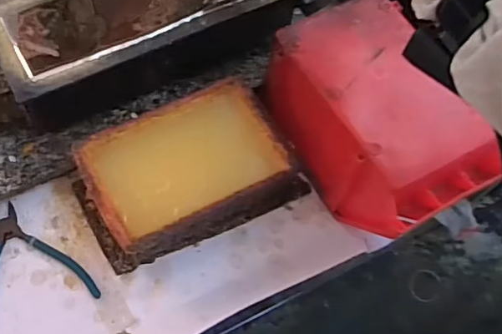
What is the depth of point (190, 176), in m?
0.52
